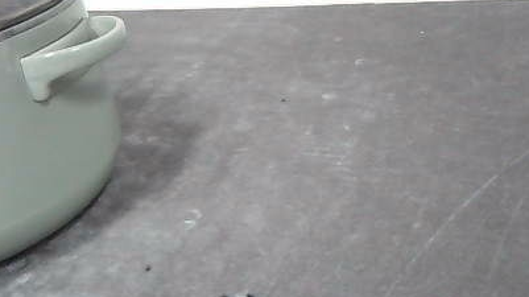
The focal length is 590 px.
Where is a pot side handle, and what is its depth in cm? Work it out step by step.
Location: (63, 62)
Edges: (28, 83), (122, 23)
Span in the image = √((122 − 28)² + (83 − 23)²) = 112 px
True span ≈ 6.4 cm
Depth = focal length × true span ÷ span in the image = 590 × 6.4 ÷ 112 = 33.7 cm
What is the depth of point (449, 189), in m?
0.382
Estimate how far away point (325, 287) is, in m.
0.317
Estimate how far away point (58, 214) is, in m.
0.355
